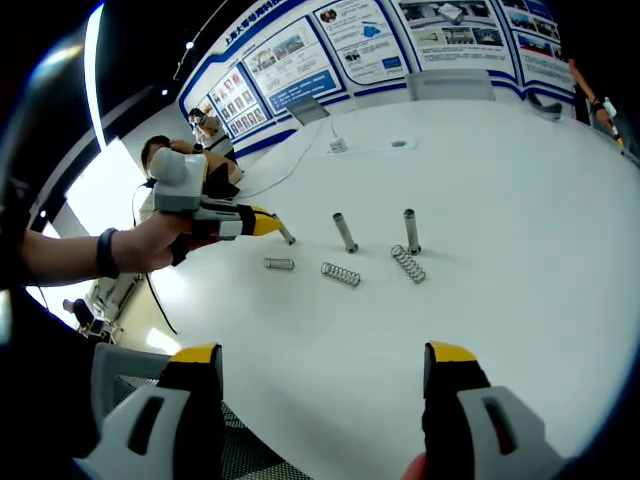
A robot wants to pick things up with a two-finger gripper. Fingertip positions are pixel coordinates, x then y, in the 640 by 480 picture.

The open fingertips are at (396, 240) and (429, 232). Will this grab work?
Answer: Yes

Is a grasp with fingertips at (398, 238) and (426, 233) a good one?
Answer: Yes

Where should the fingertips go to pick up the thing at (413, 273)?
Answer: [[390, 246], [437, 236]]

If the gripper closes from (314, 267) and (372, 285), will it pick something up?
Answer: Yes

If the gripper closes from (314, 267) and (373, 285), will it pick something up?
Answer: Yes

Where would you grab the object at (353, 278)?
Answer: [[332, 287], [348, 264]]

